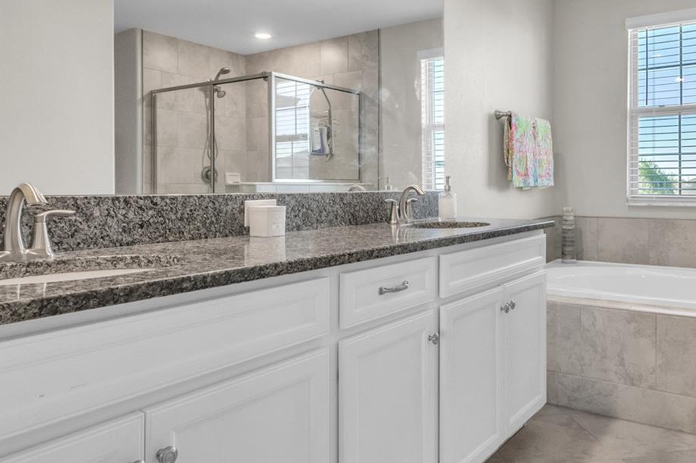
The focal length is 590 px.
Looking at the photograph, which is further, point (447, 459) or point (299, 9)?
point (299, 9)

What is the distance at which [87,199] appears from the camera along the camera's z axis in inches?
60.9

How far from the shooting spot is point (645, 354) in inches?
104

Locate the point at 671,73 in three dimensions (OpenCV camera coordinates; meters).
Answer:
(2.13, -1.04, 3.58)

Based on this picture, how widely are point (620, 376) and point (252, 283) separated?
2.21m

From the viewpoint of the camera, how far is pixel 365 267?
146cm

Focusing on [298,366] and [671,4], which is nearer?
[298,366]

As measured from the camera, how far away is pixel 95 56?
1551 millimetres

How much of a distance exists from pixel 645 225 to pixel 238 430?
3392 mm

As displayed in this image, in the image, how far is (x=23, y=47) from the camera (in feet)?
4.64

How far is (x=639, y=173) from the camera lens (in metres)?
3.75

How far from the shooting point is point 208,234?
5.95 ft

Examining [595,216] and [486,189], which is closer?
[486,189]

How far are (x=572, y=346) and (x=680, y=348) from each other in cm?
51

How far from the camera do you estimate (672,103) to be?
359cm

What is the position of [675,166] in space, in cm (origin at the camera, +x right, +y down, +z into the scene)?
(215, -43, 361)

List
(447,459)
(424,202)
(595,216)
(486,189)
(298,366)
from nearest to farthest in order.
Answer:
(298,366) → (447,459) → (424,202) → (486,189) → (595,216)

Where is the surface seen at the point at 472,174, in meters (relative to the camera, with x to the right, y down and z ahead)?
(0.68, -0.31, 3.12)

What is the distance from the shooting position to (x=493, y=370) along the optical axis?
2.01 metres

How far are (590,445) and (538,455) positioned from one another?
0.26 meters

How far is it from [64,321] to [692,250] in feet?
12.1

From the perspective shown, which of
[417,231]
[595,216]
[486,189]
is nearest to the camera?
[417,231]

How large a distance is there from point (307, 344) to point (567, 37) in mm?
3553
